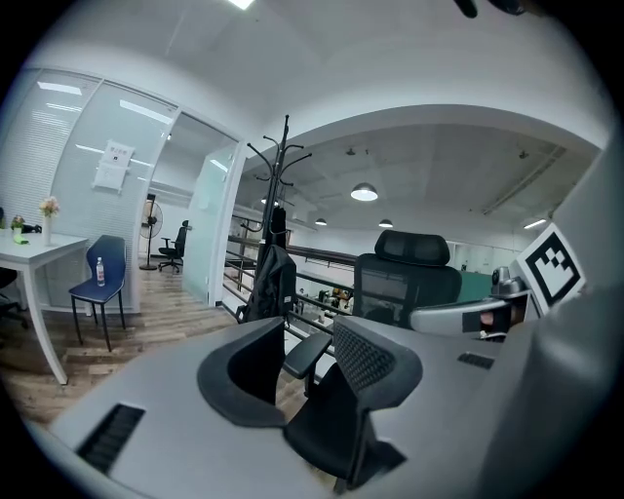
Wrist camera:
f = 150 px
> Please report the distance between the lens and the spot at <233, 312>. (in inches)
The spot at <233, 312> sits about 62.9 inches away.
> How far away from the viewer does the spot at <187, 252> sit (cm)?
Roughly 195.4 centimeters from the viewpoint.
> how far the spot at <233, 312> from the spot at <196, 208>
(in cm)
It's about 168.8 centimeters.
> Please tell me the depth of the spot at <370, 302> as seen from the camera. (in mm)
Depth: 640 millimeters.
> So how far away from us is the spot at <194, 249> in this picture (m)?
It's 1.861 meters away.
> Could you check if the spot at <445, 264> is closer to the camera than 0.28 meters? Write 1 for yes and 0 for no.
0
